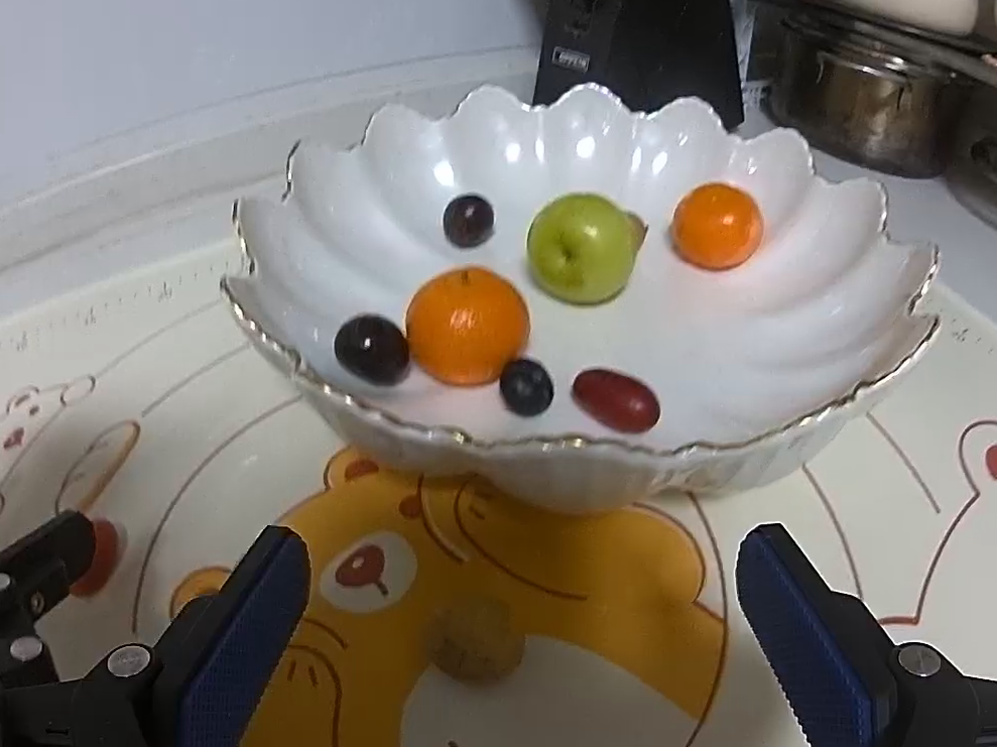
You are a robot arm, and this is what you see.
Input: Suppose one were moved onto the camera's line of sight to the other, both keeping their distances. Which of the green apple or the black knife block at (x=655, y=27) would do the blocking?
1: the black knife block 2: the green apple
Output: 2: the green apple
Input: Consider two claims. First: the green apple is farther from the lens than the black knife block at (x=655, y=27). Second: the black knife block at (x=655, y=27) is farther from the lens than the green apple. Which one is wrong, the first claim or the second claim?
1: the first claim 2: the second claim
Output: 1: the first claim
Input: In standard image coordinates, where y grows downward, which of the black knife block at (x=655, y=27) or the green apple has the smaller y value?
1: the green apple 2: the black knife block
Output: 2: the black knife block
